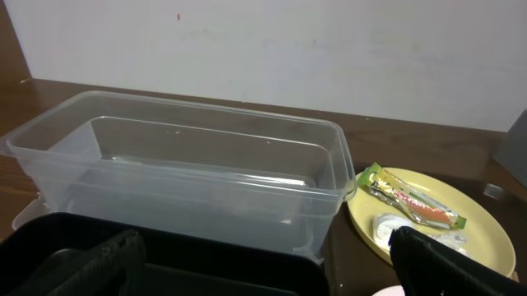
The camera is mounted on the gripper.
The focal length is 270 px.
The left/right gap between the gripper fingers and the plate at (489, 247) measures 0.257 m right.
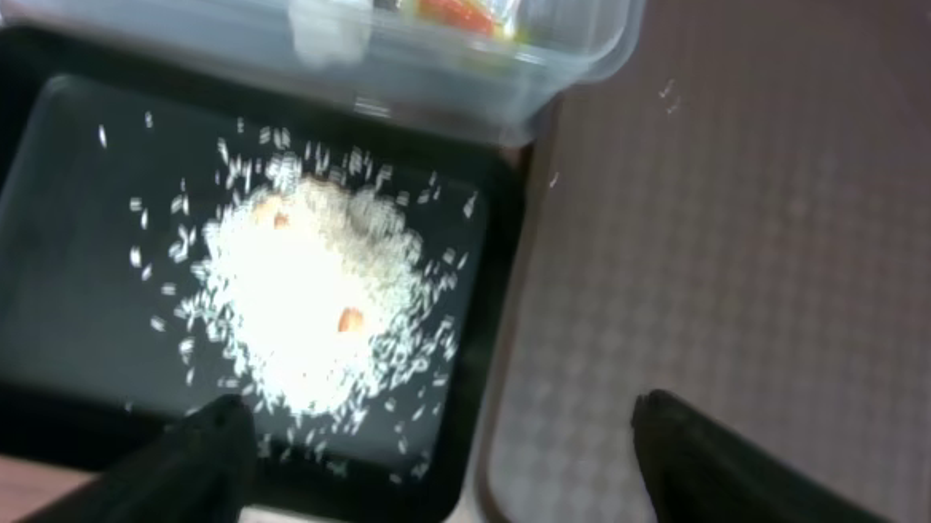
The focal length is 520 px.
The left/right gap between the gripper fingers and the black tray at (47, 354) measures 0.195 m left.
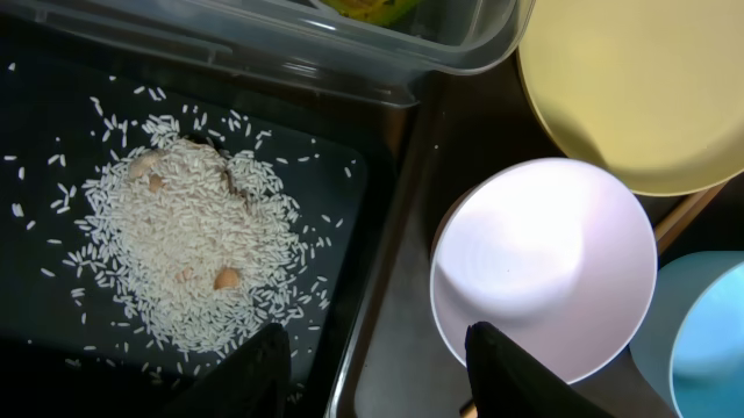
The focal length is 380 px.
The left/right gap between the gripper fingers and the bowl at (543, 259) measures 0.105 m right.
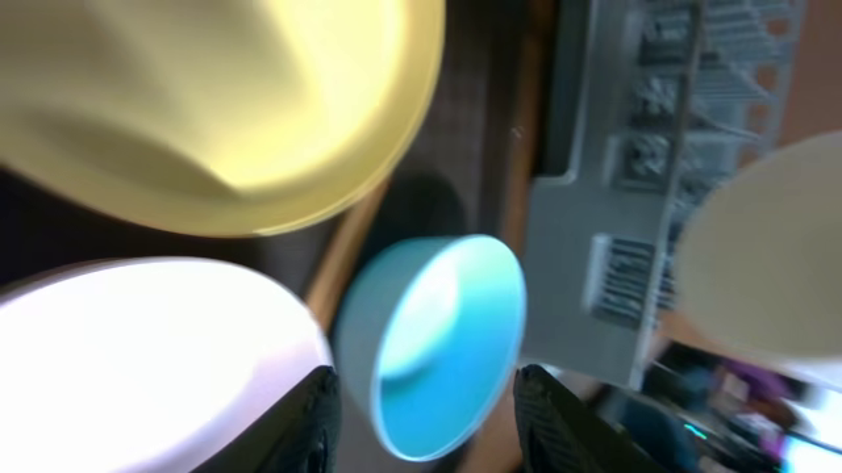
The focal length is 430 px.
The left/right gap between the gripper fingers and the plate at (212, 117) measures 0.077 m left.
